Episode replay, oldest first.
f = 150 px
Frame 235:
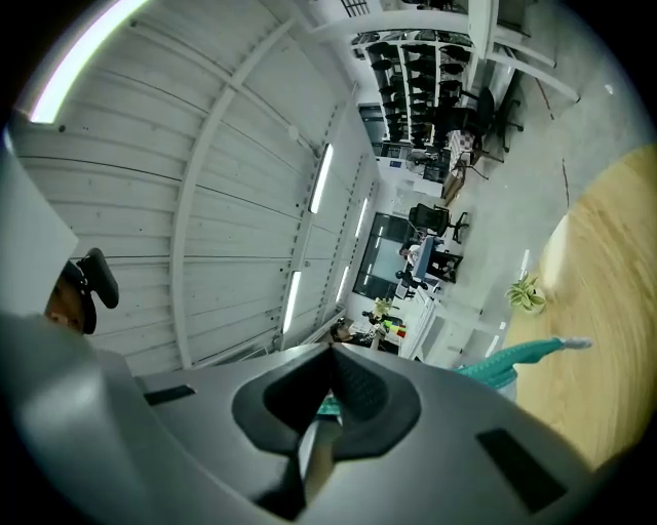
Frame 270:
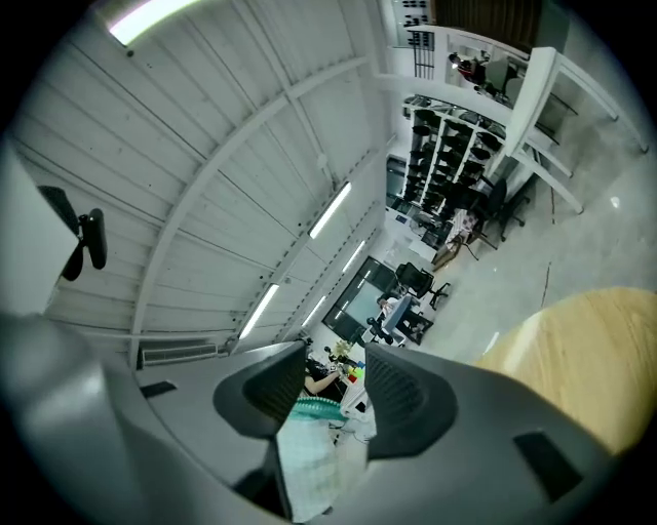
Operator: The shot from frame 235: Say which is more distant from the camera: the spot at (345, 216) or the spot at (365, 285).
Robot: The spot at (365, 285).
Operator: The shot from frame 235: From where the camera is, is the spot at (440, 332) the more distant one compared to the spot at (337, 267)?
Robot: No.
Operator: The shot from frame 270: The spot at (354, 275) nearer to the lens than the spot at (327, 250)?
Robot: No.
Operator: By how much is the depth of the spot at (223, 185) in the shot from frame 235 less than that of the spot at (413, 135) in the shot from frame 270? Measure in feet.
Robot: 1.2 feet.
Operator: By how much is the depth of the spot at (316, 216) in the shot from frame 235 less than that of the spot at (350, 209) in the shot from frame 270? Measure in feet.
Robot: 2.1 feet.
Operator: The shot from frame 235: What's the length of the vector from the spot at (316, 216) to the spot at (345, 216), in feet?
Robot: Approx. 4.8 feet.
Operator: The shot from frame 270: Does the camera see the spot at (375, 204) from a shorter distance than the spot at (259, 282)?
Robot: No.
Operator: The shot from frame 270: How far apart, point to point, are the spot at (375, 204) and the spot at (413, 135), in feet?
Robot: Approx. 9.2 feet.
